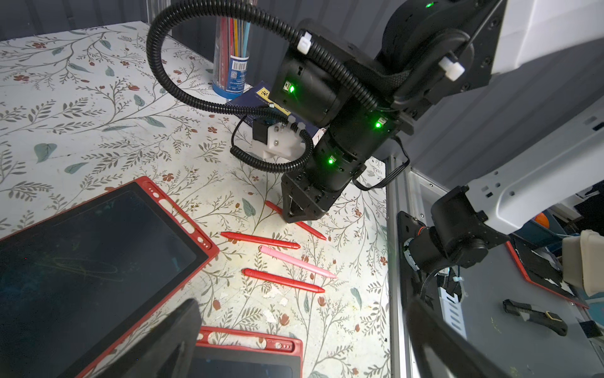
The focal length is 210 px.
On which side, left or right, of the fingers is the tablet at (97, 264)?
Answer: left
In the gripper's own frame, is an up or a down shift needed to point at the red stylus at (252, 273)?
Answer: down
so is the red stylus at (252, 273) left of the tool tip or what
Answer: yes
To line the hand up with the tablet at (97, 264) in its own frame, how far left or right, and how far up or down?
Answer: left: 204 mm; down: 70 mm
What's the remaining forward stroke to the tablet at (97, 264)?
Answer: approximately 94 mm
